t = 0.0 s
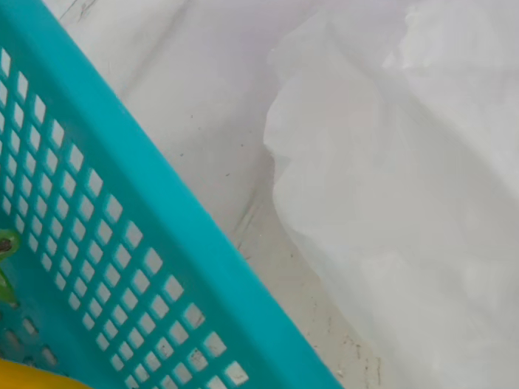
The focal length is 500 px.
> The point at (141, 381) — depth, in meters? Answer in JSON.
{"estimate_m": 0.188}
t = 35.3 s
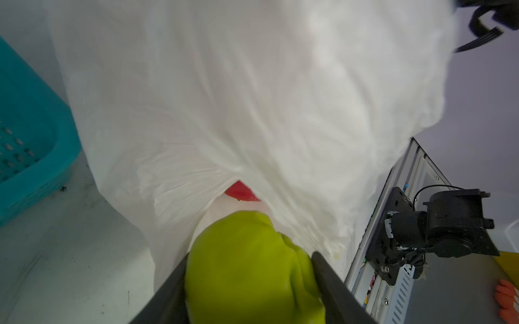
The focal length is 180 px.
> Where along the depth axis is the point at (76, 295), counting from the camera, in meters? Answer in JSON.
{"estimate_m": 0.182}
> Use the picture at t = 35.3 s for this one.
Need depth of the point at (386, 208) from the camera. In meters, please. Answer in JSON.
{"estimate_m": 0.403}
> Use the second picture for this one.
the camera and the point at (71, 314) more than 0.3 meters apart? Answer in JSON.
{"estimate": false}
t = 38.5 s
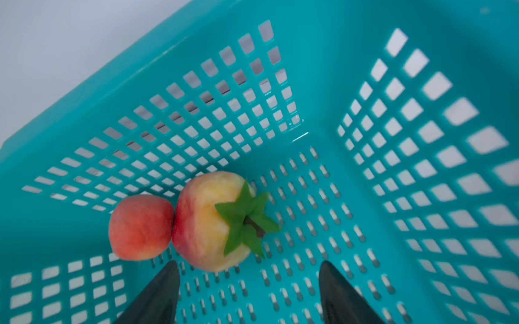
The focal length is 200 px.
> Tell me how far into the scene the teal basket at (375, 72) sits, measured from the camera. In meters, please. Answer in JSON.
{"estimate_m": 0.092}
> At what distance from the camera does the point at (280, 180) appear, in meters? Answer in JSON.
{"estimate_m": 0.166}
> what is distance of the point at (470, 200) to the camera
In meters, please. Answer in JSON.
{"estimate_m": 0.077}
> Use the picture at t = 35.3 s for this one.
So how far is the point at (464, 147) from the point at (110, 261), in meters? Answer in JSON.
{"estimate_m": 0.793}
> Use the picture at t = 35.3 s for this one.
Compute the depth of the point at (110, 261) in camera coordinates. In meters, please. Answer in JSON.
{"estimate_m": 0.200}
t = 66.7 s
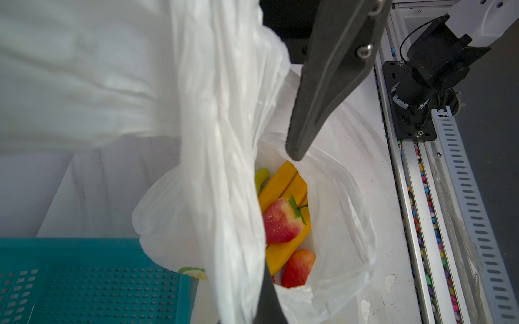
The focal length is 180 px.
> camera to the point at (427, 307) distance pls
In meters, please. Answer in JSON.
{"estimate_m": 0.285}
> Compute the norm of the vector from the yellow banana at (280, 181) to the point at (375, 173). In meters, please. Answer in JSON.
{"estimate_m": 0.191}
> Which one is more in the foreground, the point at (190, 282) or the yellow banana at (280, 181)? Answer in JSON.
{"estimate": "point at (190, 282)"}
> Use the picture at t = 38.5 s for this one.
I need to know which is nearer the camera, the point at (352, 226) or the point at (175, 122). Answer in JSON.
{"estimate": "point at (175, 122)"}
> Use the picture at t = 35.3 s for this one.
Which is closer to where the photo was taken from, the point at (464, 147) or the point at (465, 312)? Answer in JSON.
{"estimate": "point at (465, 312)"}
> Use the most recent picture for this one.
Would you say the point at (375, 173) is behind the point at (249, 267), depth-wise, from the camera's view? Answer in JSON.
{"estimate": true}
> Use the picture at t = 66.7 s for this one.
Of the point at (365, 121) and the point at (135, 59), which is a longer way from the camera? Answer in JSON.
{"estimate": "point at (365, 121)"}
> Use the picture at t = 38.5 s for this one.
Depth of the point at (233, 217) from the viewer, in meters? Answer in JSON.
{"estimate_m": 0.125}
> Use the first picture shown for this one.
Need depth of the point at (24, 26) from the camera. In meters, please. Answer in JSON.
{"estimate_m": 0.157}
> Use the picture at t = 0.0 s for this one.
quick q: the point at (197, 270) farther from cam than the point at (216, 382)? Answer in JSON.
{"estimate": false}
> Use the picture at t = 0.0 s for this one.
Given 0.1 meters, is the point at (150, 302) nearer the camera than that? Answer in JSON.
{"estimate": false}
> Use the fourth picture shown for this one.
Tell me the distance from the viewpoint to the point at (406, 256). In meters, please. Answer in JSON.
{"estimate_m": 0.310}
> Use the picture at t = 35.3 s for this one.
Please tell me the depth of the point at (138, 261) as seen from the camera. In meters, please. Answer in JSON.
{"estimate_m": 0.209}
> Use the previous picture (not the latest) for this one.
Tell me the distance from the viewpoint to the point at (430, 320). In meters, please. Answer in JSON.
{"estimate_m": 0.125}
